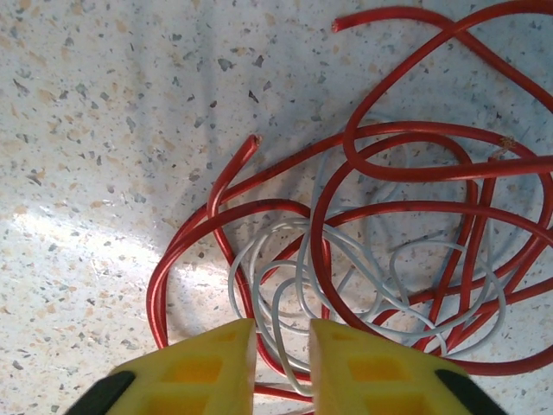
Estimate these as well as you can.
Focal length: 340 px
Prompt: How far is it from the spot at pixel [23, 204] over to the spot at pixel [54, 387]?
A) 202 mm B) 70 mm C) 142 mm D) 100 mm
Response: B

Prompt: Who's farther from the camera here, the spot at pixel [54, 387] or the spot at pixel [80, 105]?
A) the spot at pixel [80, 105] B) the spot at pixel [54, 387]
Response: B

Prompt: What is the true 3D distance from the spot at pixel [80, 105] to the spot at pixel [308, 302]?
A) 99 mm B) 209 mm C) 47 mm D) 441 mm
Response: A

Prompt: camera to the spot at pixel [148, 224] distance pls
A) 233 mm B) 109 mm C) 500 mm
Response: B

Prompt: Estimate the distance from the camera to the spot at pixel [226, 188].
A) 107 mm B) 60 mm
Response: A

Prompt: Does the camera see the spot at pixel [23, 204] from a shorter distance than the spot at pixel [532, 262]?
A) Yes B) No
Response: A

